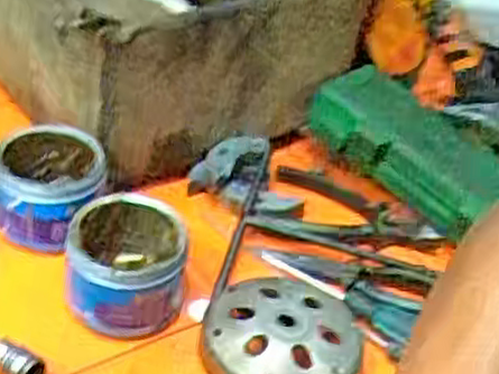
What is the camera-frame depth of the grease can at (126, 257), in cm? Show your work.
Edge pixels: (126, 193), (126, 339)
True size across the view ~ 12.4 cm
Size in pixels = 339 - 193 = 146 px
Focal length ~ 790 px
Depth = focal length * true size / size in pixels = 790 * 12.4 / 146 = 67.1 cm
